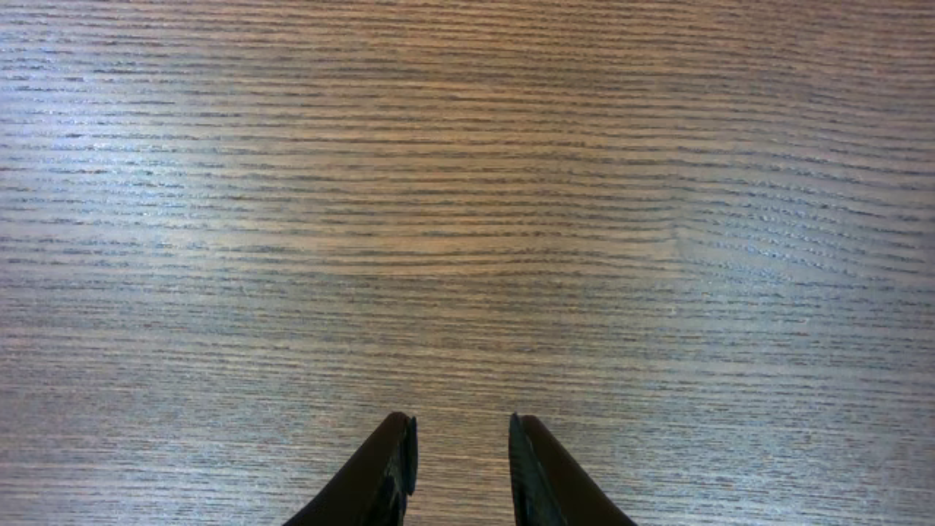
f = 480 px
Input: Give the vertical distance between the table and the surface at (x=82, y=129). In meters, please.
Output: ~0.000 m
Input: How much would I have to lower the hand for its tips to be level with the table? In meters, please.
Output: ~0.039 m
